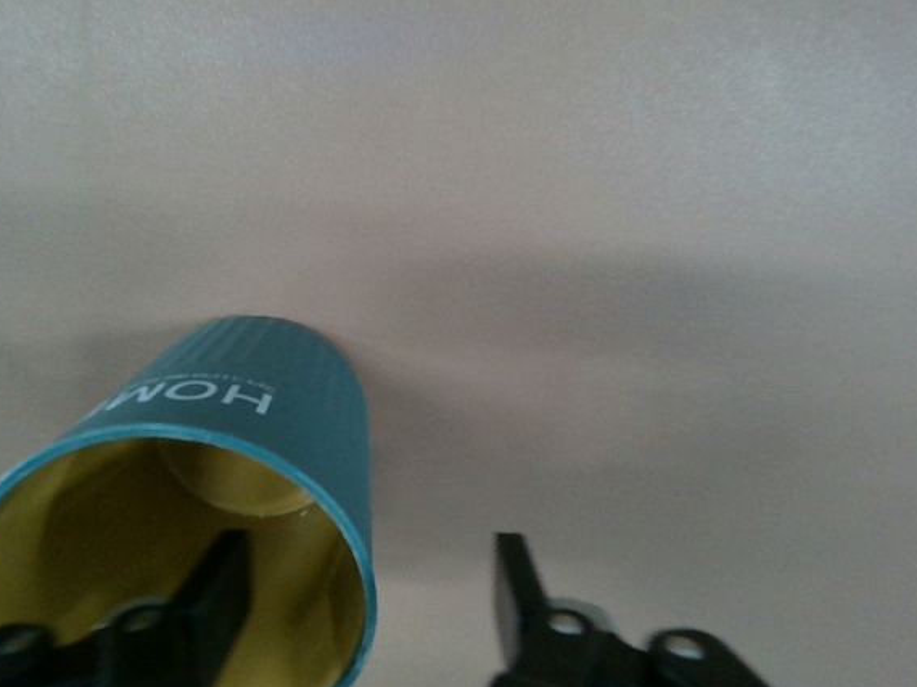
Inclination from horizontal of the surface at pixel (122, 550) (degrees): 89
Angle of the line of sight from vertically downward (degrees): 18
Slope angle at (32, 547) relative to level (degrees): 88
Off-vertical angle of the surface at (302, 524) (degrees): 6
